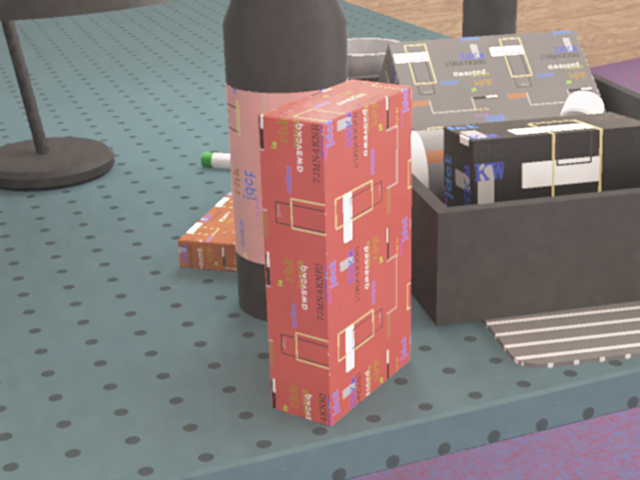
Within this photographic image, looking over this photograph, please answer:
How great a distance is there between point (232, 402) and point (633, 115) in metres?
0.483

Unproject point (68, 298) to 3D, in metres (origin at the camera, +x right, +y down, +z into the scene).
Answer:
(-0.172, 0.040, 0.714)

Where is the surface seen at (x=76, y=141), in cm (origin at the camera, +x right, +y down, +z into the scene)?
(-23.7, -9.6, 101.7)

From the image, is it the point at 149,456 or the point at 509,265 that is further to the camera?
the point at 509,265

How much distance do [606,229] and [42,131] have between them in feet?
1.813

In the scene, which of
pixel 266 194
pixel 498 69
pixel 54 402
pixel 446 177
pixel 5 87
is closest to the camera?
pixel 266 194

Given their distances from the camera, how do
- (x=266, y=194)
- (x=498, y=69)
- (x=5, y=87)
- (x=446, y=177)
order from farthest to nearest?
1. (x=5, y=87)
2. (x=498, y=69)
3. (x=446, y=177)
4. (x=266, y=194)

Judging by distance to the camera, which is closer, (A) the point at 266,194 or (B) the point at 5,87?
(A) the point at 266,194

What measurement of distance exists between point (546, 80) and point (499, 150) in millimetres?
229

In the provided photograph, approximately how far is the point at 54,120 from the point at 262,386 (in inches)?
26.29

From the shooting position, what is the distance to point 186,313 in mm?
687

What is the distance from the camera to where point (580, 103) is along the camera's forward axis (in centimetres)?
80.3

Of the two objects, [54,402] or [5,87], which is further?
[5,87]

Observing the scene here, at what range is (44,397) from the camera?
0.588 metres

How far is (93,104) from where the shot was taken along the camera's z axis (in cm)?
123.3

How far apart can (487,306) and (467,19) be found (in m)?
0.556

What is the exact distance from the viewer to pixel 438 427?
1.843 feet

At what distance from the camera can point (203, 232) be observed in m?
0.765

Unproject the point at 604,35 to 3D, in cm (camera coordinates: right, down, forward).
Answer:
(149.8, -107.7, 550.1)

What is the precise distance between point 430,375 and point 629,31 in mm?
5389

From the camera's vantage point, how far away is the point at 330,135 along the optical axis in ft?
1.633

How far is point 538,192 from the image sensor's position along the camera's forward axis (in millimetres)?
714

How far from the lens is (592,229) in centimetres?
65.4
